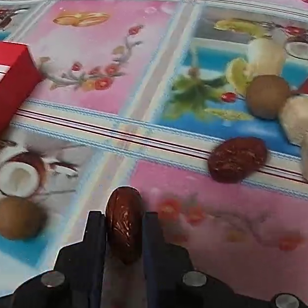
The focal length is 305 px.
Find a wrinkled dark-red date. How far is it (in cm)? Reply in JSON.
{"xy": [124, 228], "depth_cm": 11.6}
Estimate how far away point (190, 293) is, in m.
0.073
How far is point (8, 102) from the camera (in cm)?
17.8
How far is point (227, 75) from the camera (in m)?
0.174
